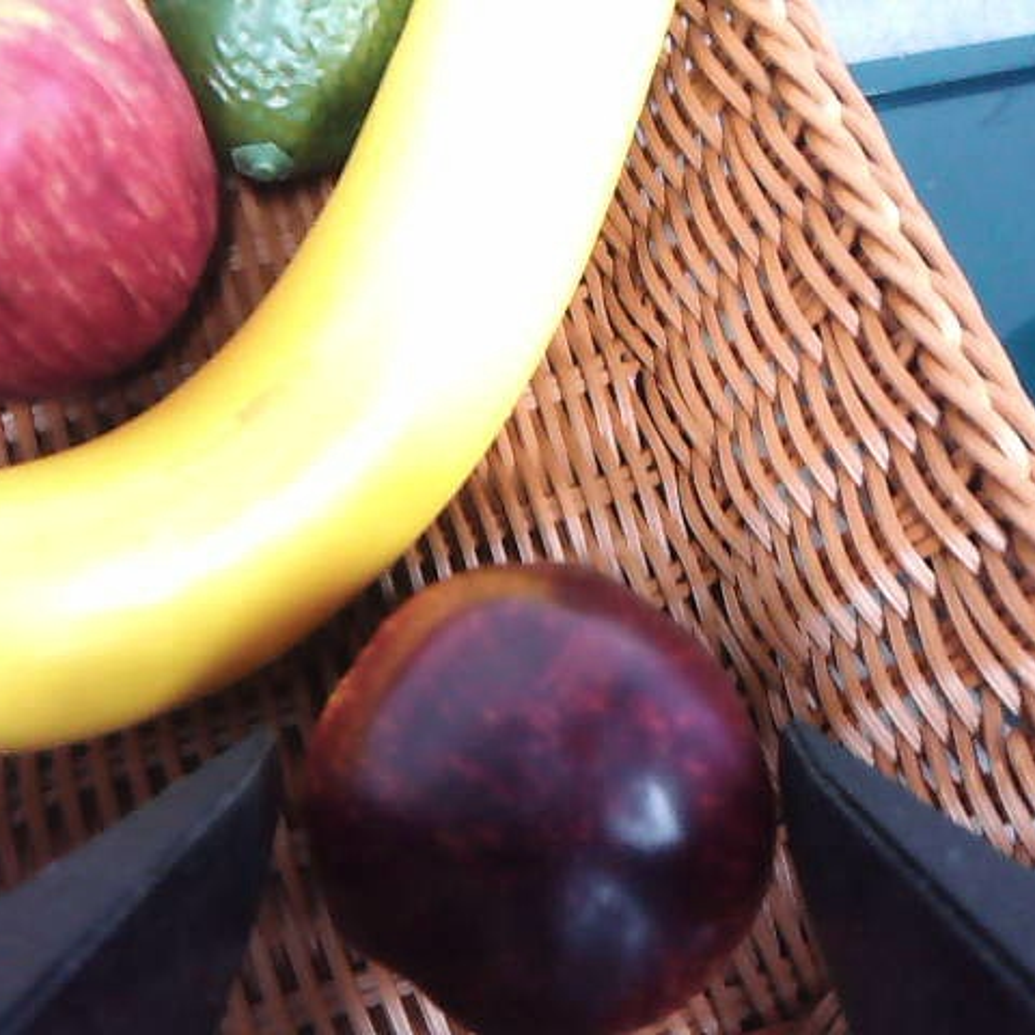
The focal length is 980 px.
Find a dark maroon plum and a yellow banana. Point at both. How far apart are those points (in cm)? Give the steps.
Dark maroon plum: pixel (540, 798), depth ≈ 10.4 cm
Yellow banana: pixel (257, 408), depth ≈ 13.5 cm
Difference in the image plane ≈ 5.9 cm
Depth difference = 13.5 - 10.4 = 3.1 cm
Total distance = √(difference in the image plane² + depth difference²) = √(5.9² + 3.1²) = 6.7 cm
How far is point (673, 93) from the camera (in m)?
0.180
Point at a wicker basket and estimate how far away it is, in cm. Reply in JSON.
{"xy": [863, 430], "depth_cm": 15.3}
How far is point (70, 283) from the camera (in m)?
0.136
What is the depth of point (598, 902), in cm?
10.2
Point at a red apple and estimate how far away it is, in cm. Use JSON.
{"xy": [11, 197], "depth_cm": 12.6}
